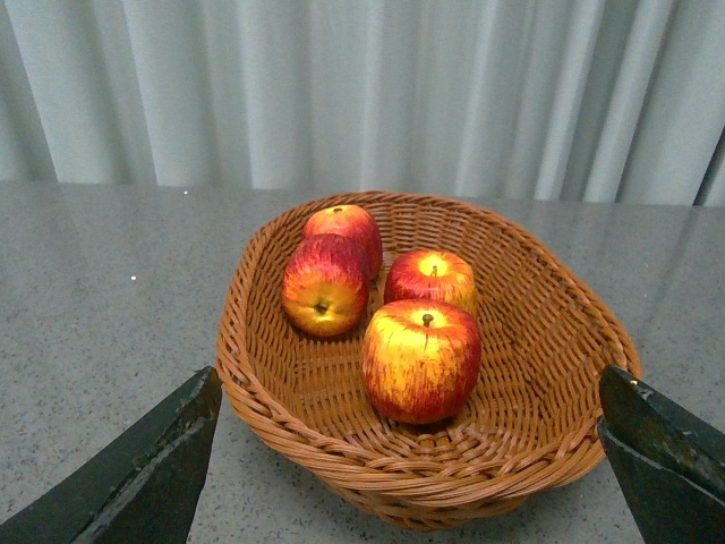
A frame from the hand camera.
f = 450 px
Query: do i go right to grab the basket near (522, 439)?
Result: yes
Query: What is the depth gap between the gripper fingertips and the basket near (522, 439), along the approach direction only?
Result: 10.3 cm
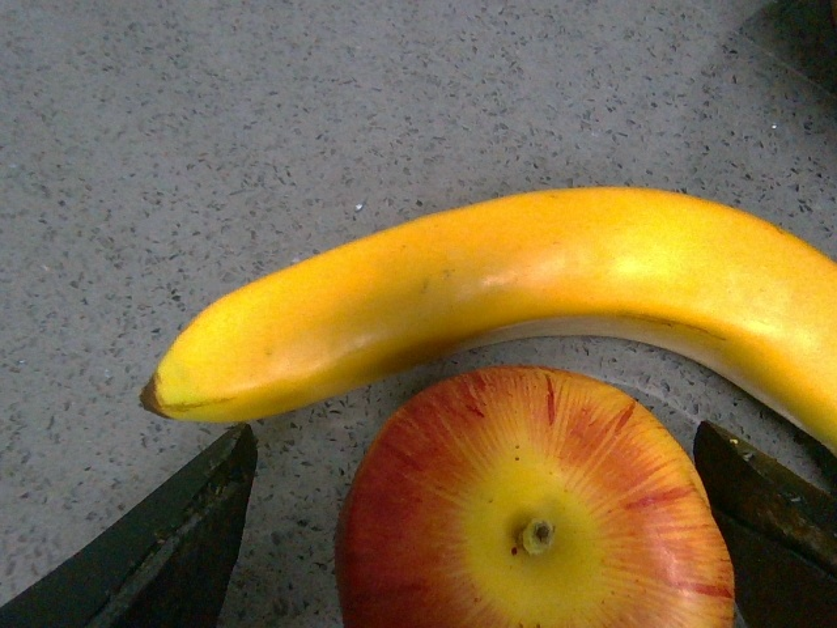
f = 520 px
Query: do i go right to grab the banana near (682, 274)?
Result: yes
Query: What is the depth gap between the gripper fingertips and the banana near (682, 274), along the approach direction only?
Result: 2.7 cm
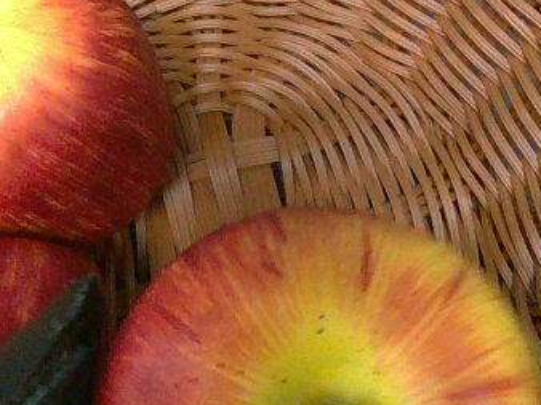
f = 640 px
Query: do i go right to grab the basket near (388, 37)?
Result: yes
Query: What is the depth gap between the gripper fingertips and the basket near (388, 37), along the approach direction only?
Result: 11.5 cm
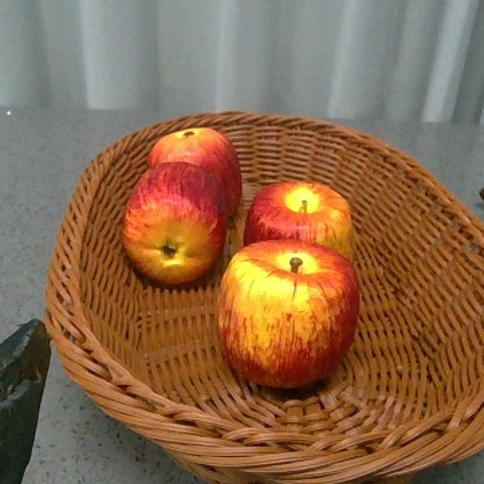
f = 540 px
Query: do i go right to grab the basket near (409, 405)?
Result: yes
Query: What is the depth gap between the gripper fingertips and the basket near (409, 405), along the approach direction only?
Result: 10.2 cm
